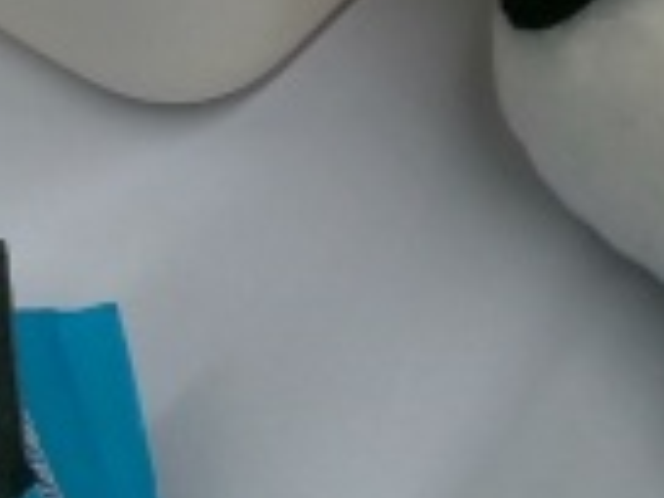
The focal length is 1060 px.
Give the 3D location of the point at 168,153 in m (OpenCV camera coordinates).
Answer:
(-0.037, -0.022, 0.241)

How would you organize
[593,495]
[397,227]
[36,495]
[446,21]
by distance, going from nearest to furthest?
[36,495], [593,495], [397,227], [446,21]

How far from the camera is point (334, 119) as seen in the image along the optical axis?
248 millimetres

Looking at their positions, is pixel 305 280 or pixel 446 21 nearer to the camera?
pixel 305 280

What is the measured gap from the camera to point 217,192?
23.7cm

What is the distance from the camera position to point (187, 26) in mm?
212

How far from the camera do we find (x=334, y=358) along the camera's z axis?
0.219 metres

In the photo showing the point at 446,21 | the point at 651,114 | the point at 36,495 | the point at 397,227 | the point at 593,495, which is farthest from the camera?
the point at 446,21

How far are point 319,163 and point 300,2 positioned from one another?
0.036 meters

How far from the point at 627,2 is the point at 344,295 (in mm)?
86

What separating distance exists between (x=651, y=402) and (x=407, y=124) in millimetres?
84

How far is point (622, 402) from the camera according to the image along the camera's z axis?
217mm

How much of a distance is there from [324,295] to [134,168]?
5.3 cm

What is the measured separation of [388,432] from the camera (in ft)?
0.694

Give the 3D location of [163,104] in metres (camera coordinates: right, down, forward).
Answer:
(-0.039, -0.034, 0.248)

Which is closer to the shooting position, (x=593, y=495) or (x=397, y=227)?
(x=593, y=495)

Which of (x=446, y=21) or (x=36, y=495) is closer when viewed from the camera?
(x=36, y=495)

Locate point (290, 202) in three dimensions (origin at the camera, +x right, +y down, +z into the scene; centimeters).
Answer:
(-0.9, -1.0, 23.7)

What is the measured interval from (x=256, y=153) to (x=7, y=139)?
5.6 centimetres

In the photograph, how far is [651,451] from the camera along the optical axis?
21.2 centimetres

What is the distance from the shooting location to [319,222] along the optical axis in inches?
9.23

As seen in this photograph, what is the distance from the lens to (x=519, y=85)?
0.658ft

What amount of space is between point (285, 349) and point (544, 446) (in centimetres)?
5.6
